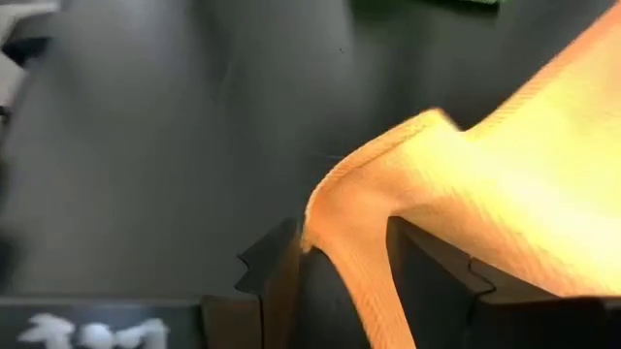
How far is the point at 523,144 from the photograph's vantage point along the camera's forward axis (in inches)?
5.18

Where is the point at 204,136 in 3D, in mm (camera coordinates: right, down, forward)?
(-57, -21, 166)

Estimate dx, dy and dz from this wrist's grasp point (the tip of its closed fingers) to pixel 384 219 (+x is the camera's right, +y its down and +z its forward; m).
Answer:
(0.018, -0.001, 0.017)

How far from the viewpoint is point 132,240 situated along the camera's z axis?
0.144 m

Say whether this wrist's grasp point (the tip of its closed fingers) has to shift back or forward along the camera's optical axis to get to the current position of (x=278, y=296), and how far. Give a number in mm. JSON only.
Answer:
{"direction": "back", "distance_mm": 37}

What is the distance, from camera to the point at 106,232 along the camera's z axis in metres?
0.146

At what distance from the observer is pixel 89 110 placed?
179 mm

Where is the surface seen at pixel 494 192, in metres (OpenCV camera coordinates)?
(0.068, 0.006, 0.117)

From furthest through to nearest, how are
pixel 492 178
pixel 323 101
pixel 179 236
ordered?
pixel 323 101, pixel 179 236, pixel 492 178

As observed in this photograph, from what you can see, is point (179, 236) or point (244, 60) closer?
point (179, 236)

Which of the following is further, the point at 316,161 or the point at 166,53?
the point at 166,53

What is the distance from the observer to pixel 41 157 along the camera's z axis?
167mm

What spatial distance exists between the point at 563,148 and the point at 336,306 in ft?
0.374

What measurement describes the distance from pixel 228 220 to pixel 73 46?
6.60 inches

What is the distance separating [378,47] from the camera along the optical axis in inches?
7.35

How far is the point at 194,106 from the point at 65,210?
8.2 cm

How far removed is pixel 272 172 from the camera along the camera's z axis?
0.155 meters

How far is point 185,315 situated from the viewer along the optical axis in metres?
0.035

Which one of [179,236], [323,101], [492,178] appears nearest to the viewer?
[492,178]

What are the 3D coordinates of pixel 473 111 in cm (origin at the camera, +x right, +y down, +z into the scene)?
(8.4, -3.3, 16.3)

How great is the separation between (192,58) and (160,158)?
2.75 inches

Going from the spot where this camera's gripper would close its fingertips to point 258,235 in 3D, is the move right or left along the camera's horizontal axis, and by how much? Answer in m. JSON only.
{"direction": "left", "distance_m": 0.035}

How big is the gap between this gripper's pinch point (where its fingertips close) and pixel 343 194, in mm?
26

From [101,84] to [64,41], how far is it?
53mm

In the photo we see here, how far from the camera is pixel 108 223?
0.148 m

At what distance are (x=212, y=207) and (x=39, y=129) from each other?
0.118 m

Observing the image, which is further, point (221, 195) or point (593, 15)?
point (593, 15)
